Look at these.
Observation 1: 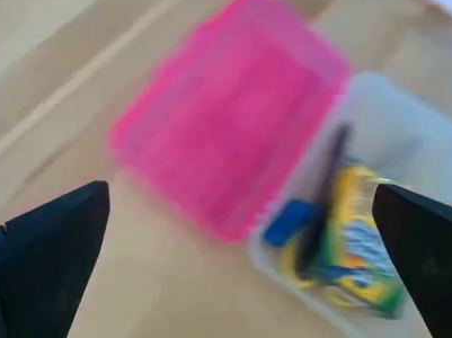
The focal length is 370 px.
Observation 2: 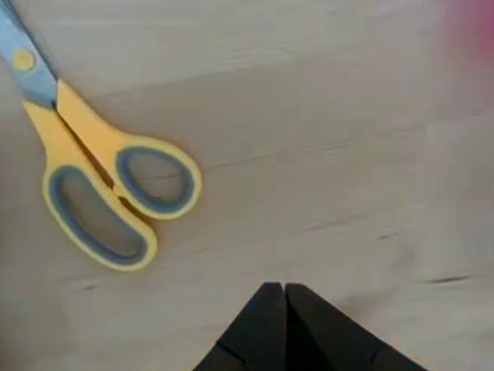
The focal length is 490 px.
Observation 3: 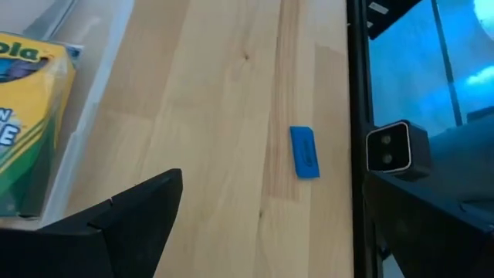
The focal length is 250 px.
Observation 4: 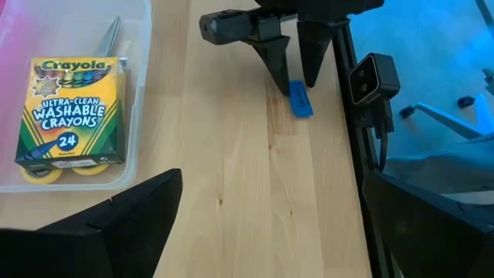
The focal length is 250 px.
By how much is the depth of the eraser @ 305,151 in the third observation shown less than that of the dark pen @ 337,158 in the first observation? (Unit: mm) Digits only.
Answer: 112
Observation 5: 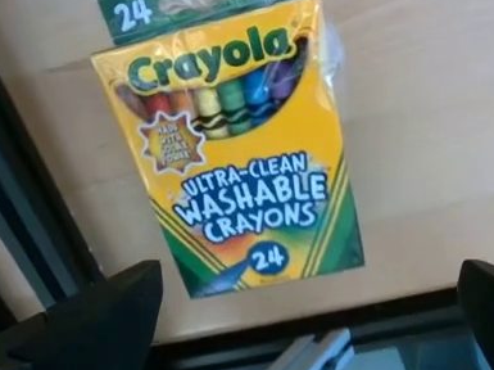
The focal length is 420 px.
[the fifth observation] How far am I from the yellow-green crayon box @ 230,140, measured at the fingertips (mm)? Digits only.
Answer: 54
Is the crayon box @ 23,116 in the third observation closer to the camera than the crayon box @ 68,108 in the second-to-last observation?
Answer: yes
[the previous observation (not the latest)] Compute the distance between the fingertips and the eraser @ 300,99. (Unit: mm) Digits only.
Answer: 200
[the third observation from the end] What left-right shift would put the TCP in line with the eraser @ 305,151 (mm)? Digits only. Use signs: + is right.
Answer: +41
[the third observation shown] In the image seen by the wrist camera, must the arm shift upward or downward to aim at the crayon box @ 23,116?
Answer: up
